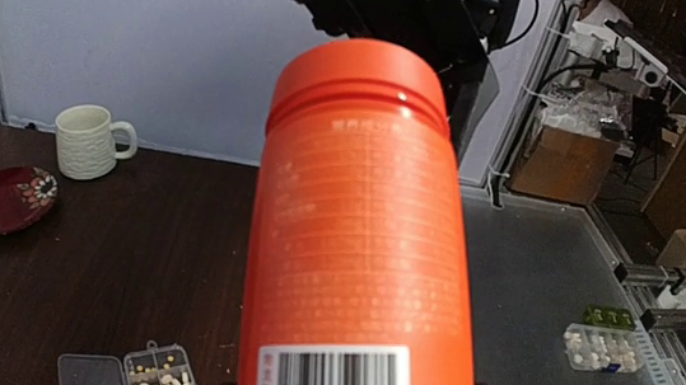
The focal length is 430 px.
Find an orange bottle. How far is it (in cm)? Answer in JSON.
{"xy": [355, 371], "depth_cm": 6.8}
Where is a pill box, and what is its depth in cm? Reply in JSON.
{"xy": [610, 351], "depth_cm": 49.6}
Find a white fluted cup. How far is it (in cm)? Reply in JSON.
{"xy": [89, 155], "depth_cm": 56.1}
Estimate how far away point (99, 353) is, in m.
0.372
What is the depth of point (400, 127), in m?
0.092
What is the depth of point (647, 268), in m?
0.657
